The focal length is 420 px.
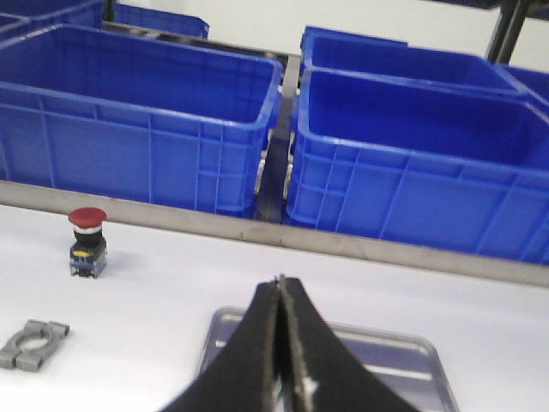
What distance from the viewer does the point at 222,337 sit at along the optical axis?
1.419ft

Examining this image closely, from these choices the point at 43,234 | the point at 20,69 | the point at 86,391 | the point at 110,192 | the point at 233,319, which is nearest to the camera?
the point at 86,391

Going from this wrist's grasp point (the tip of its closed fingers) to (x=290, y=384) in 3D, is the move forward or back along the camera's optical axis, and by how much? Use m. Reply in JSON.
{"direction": "back", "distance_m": 0.030}

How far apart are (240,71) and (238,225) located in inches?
13.32

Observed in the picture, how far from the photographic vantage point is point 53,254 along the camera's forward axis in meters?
0.522

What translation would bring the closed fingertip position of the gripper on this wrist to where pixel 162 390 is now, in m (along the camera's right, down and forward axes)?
(-0.098, 0.137, 0.253)

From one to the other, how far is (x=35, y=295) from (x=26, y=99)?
0.248 metres

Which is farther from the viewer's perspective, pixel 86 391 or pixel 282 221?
pixel 282 221

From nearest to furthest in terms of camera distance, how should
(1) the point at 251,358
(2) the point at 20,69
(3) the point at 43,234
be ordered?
(1) the point at 251,358
(3) the point at 43,234
(2) the point at 20,69

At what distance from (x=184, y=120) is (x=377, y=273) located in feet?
1.078

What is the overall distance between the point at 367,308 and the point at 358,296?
0.022m

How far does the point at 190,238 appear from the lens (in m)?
0.599

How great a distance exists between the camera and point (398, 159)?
529 millimetres

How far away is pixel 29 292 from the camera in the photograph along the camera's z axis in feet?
1.494

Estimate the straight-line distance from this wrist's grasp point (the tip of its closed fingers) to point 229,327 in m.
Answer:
0.351

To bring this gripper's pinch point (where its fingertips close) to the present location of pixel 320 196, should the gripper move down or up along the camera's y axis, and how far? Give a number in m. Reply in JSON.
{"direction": "up", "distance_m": 0.031}

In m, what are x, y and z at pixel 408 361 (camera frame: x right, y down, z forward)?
(0.141, 0.171, 0.440)

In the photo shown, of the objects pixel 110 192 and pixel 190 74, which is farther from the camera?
pixel 190 74

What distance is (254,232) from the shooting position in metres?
0.607

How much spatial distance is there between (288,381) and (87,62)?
85.6 centimetres

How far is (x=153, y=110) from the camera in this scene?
529mm

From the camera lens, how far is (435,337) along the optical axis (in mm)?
485

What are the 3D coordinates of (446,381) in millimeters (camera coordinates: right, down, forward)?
(171, 181, 417)

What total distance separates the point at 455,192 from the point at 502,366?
8.27 inches

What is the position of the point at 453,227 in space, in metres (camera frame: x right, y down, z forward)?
(0.250, 0.044, 0.585)

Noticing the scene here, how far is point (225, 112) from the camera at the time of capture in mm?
838

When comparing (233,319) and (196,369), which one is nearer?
(196,369)
